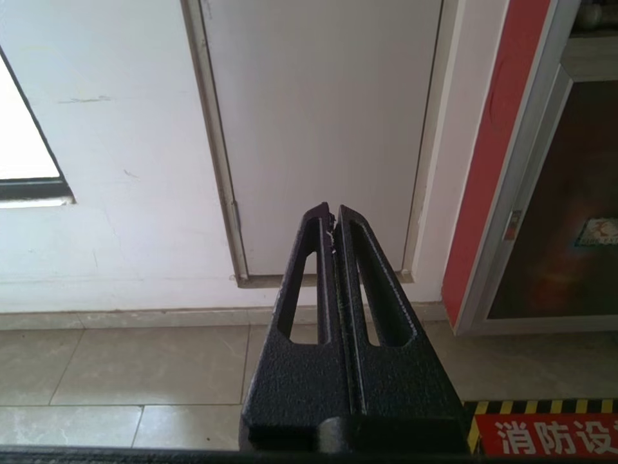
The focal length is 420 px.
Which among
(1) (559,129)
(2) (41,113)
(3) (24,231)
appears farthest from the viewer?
(3) (24,231)

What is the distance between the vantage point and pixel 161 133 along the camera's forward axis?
98.8 cm

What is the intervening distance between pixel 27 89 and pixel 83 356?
86.3cm

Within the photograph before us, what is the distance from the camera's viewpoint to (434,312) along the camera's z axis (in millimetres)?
1397

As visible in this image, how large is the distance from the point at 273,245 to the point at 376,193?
1.130 ft

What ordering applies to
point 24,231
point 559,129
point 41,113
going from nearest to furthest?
point 559,129 → point 41,113 → point 24,231

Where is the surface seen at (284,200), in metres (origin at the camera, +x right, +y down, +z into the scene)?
(-0.068, -0.089, 1.153)

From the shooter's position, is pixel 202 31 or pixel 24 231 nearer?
pixel 202 31

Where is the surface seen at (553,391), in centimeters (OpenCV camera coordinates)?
(70.0, 45.8, 120.5)

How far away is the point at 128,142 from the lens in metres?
1.001

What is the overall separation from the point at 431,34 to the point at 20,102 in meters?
0.990

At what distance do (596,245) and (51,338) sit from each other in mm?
1665

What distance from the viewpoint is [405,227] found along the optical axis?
122.3 centimetres

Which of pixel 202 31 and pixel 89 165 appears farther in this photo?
pixel 89 165

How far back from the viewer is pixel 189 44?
86.5 centimetres

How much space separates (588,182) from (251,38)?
77.0 centimetres

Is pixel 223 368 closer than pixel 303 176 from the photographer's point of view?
No

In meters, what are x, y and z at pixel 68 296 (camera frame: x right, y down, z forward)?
(-0.801, 0.213, 1.350)

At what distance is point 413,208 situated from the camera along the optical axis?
1179mm

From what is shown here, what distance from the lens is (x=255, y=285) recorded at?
133.2 centimetres

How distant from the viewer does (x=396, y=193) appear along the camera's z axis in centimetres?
114.5

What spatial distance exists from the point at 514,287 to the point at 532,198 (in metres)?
0.290

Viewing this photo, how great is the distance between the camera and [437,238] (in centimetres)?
120.7
